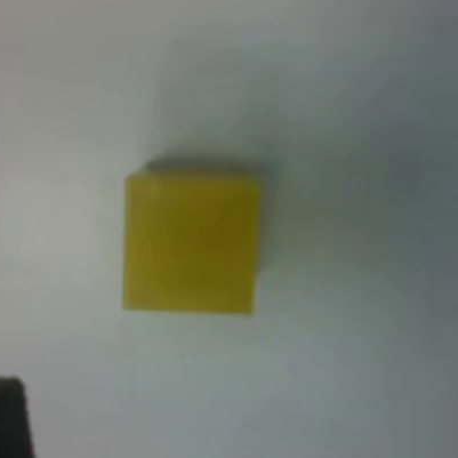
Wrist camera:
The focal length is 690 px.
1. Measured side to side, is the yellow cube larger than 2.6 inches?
no
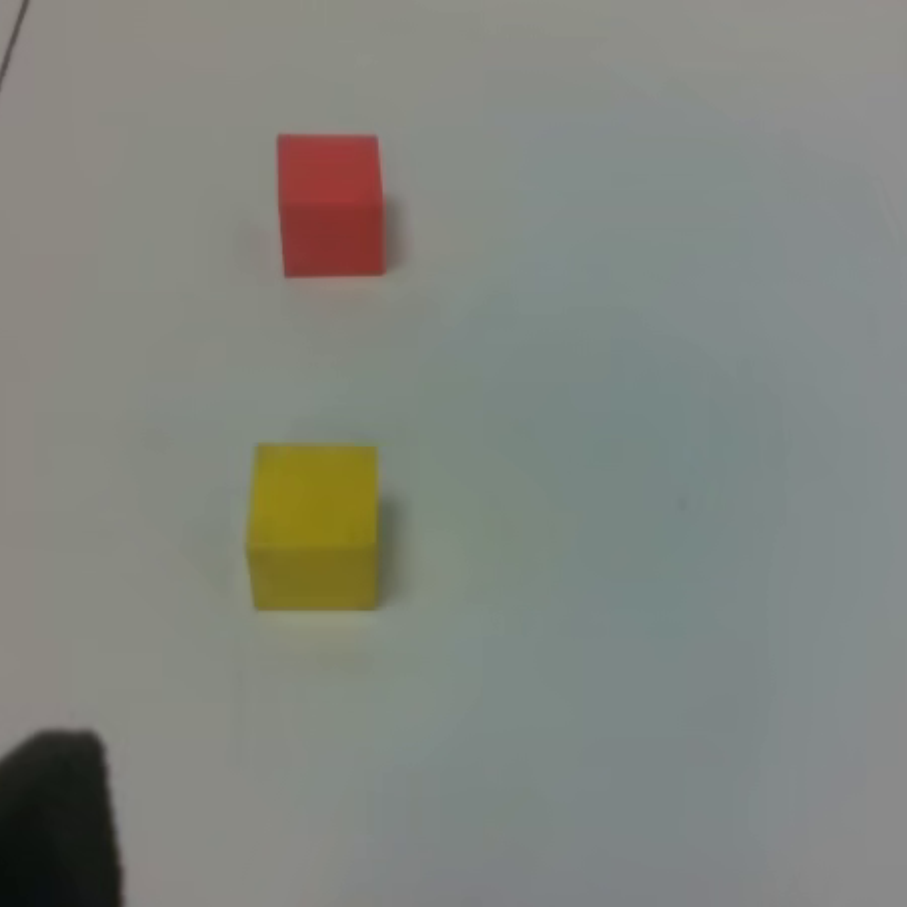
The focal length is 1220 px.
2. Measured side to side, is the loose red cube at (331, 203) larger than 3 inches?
no
